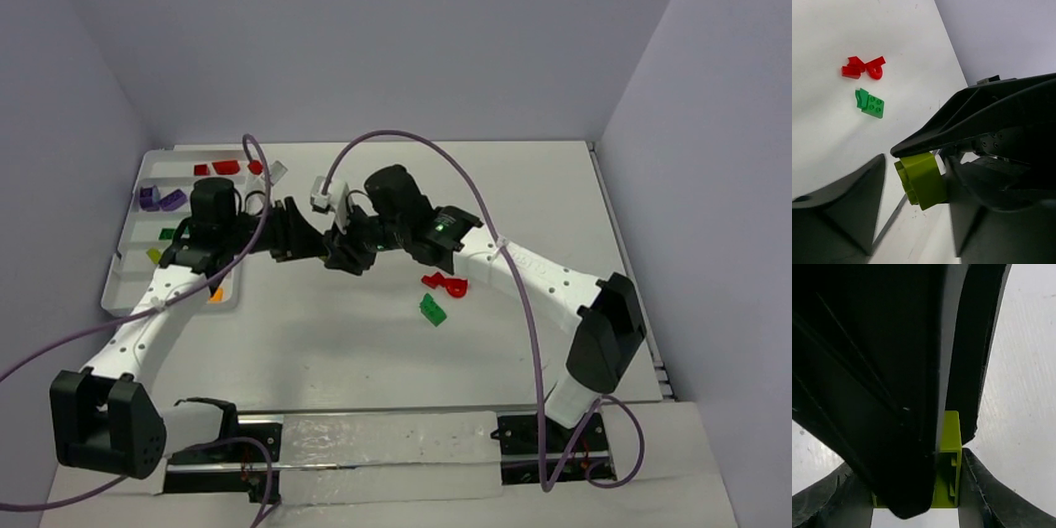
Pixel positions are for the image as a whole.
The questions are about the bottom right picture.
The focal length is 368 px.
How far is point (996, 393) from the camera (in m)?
0.379
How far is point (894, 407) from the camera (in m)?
0.096
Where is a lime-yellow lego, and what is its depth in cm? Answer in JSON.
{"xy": [950, 458], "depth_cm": 12.9}
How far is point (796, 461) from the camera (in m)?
0.372
